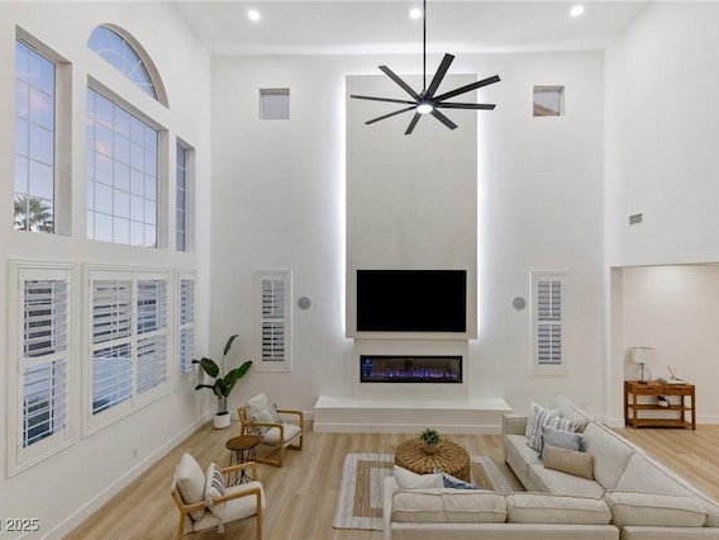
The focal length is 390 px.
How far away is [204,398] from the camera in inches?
252

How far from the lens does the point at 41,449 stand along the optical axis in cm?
326

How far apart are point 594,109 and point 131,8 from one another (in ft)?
22.2

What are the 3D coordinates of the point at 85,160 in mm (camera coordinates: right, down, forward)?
(-2661, -1066, 3853)

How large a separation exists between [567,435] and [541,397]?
2.63 metres

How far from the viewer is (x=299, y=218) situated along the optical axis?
6.53m

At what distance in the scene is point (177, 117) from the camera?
559 centimetres

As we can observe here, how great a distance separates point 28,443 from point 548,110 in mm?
7823

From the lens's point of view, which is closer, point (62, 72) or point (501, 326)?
point (62, 72)

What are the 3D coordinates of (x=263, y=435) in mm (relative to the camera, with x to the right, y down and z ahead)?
(-1169, 2033, 4797)

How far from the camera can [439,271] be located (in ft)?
20.3

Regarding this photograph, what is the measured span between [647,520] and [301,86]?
687cm

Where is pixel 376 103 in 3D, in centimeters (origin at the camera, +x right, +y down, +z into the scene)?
(29, -271, 628)

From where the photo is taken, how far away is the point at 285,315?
257 inches

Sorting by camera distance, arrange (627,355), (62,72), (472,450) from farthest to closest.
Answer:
1. (627,355)
2. (472,450)
3. (62,72)

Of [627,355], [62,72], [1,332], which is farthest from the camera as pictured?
[627,355]

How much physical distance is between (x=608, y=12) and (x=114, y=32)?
649cm

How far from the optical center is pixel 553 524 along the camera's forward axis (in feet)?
7.89

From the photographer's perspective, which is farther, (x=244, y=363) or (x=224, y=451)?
(x=244, y=363)

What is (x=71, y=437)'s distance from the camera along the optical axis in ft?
11.8

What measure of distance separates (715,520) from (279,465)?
4.06 m

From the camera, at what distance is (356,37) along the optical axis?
20.0 feet

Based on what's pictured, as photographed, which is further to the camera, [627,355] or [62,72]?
[627,355]
